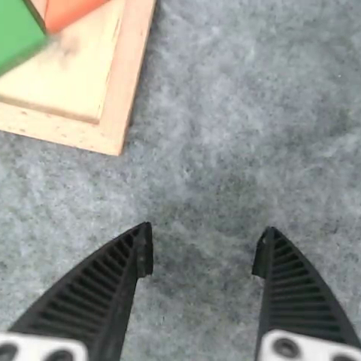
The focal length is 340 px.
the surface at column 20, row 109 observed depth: 120 mm
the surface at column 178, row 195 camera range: 135 mm
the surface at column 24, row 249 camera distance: 130 mm
